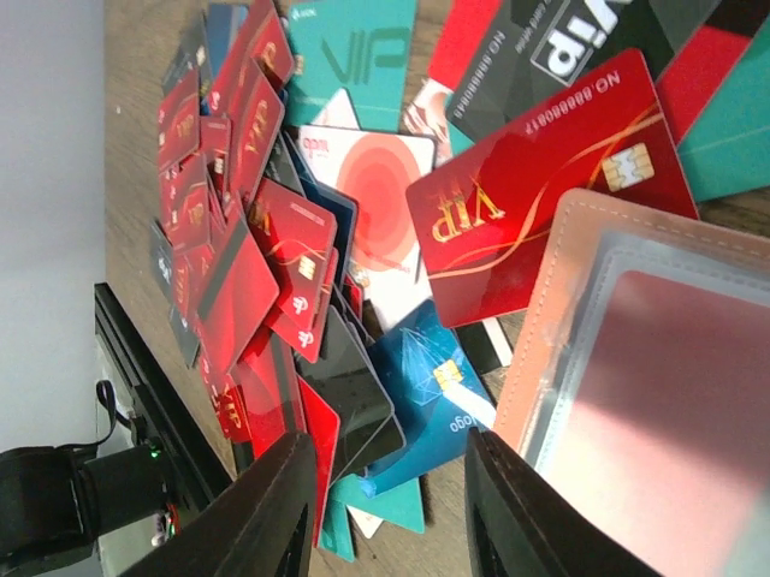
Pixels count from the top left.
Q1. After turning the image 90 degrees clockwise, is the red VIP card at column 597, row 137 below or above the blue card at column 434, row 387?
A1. below

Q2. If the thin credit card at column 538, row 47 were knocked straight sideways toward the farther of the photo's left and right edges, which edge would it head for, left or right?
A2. left

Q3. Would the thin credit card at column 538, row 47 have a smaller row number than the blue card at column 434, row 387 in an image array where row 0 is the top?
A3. yes

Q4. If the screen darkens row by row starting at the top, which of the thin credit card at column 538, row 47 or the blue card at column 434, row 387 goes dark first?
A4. the thin credit card

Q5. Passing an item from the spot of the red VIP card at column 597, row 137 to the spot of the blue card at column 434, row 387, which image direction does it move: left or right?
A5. left

